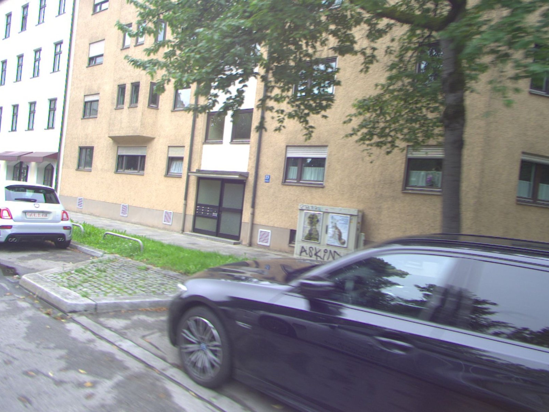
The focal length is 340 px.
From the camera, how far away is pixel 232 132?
1325cm

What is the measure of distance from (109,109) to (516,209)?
17915 mm

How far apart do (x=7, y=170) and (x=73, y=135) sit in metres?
9.06

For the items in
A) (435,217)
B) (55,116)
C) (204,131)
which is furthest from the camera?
(55,116)

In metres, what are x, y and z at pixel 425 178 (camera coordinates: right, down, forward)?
(4.18, -0.74, 9.42)

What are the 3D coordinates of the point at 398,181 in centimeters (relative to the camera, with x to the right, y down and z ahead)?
(350, -66, 961)

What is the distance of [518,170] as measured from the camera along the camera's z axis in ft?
28.6

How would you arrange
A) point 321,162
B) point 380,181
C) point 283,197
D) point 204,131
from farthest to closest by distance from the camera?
point 204,131
point 321,162
point 283,197
point 380,181

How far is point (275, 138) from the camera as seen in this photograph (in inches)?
469

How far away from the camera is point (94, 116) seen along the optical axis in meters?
18.4

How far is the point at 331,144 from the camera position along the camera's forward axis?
35.3 ft

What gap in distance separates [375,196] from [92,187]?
49.3 feet

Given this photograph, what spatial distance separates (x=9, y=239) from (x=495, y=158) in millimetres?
11417

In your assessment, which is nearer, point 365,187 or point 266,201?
point 365,187

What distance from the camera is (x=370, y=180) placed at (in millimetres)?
10032

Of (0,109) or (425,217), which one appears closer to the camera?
(425,217)

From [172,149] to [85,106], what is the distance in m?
7.98

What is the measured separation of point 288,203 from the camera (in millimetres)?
11467

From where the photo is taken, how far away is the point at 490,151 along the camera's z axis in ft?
28.1

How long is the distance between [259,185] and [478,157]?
6722 millimetres

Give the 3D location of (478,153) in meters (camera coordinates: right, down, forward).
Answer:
(5.15, -1.27, 8.59)

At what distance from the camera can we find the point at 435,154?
30.2 feet

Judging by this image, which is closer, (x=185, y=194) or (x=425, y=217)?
(x=425, y=217)
